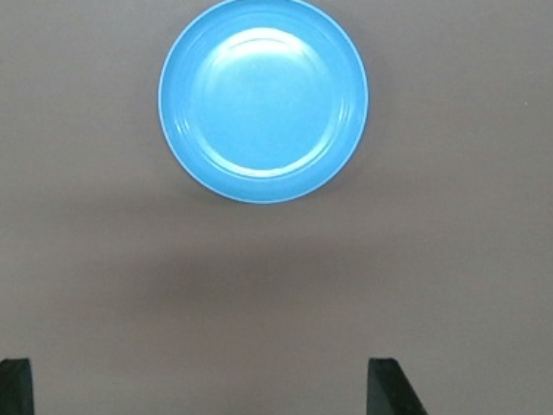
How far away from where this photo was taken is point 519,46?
55.6 cm

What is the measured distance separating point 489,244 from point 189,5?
0.386 m

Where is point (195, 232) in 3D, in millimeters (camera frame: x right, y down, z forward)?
(-83, 25, 579)

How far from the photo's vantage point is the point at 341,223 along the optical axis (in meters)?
0.588

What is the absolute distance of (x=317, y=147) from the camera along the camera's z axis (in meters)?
0.560

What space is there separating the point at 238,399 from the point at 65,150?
321mm

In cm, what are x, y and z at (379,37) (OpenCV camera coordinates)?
(9.9, -16.5, 54.5)

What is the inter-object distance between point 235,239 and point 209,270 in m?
0.043

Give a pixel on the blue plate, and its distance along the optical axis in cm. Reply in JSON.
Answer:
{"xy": [263, 98], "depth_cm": 54.6}

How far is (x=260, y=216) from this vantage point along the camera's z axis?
58.0 cm

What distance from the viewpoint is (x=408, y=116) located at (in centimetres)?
56.6

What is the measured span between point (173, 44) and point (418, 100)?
0.802 feet

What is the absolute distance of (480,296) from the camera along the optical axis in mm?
617

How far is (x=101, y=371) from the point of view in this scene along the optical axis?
24.00 inches

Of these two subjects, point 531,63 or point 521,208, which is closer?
point 531,63

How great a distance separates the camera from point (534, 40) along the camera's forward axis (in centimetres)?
55.6

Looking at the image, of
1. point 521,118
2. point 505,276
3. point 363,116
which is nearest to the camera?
point 363,116

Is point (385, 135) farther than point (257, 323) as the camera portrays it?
No
